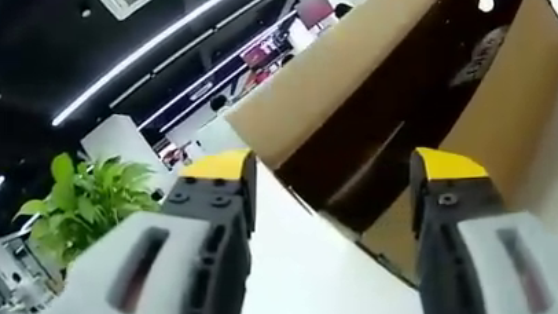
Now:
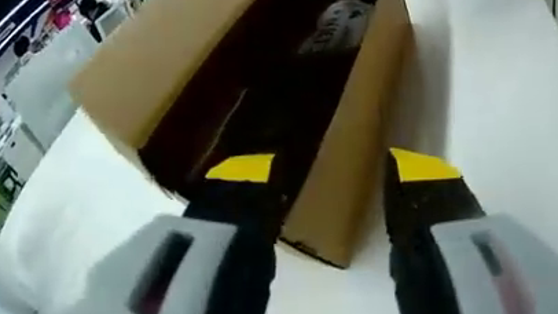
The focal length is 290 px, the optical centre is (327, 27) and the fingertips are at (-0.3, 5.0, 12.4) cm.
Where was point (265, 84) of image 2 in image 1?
[420, 116]
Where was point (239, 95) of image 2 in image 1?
[395, 128]
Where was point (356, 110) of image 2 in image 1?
[482, 130]
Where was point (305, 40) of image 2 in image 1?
[459, 72]
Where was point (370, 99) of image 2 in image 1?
[504, 119]
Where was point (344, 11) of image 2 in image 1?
[496, 39]
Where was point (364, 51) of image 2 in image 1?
[495, 69]
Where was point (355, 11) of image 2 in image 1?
[503, 36]
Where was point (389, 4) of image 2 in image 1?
[533, 21]
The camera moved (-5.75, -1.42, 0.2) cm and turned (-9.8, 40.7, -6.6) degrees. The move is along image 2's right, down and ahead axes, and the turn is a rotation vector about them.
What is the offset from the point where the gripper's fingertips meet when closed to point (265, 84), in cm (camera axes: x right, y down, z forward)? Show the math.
Match in image 1: (420, 116)
Lens distortion: too large to triangulate
Depth: about 27.7 cm
Right of the camera: about -6.1 cm
Down from the camera: about 5.6 cm
Offset = (right, down, depth) - fingertips = (-6.1, 5.6, 27.7) - (-0.3, 5.0, 12.4) = (-5.8, 0.6, 15.3) cm
Is that point where the fingertips would close? no
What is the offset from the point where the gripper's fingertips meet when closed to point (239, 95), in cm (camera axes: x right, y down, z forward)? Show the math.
Match in image 1: (395, 128)
Lens distortion: too large to triangulate
Depth: about 26.8 cm
Right of the camera: about -8.6 cm
Down from the camera: about 6.6 cm
Offset = (right, down, depth) - fingertips = (-8.6, 6.6, 26.8) - (-0.3, 5.0, 12.4) = (-8.3, 1.6, 14.4) cm
Is that point where the fingertips would close? no
